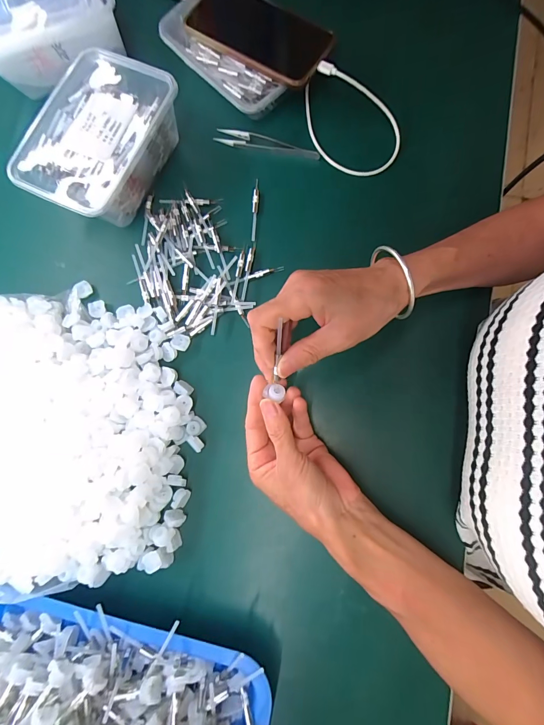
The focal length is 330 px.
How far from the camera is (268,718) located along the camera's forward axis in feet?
0.933

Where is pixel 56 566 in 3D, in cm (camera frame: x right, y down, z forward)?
(-18.9, 17.9, 31.7)

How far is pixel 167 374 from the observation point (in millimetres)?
345

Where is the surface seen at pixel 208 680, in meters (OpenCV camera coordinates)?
(-0.052, 0.269, 0.300)

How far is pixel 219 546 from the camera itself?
13.29 inches

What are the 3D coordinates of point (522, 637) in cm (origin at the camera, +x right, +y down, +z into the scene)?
(19.3, 20.9, 25.3)

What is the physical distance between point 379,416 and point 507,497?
14.2 cm

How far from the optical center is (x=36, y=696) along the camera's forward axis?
0.927 feet

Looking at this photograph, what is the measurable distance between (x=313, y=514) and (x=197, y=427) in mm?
147

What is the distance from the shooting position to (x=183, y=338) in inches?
13.97

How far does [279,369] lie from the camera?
257mm

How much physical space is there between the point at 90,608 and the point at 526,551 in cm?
35.2

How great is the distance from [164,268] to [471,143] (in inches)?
14.99

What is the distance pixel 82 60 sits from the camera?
0.355 metres

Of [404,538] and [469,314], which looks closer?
[404,538]

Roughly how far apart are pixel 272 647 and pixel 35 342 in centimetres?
36.9

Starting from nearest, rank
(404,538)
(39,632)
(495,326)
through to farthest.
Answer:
(495,326) < (404,538) < (39,632)

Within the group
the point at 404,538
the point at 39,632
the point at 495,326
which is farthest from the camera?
the point at 39,632

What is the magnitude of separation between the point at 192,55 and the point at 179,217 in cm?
19.9

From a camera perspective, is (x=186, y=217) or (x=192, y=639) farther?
(x=186, y=217)

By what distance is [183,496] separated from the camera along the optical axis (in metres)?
0.334

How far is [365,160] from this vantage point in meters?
0.362

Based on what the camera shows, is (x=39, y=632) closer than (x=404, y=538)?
No
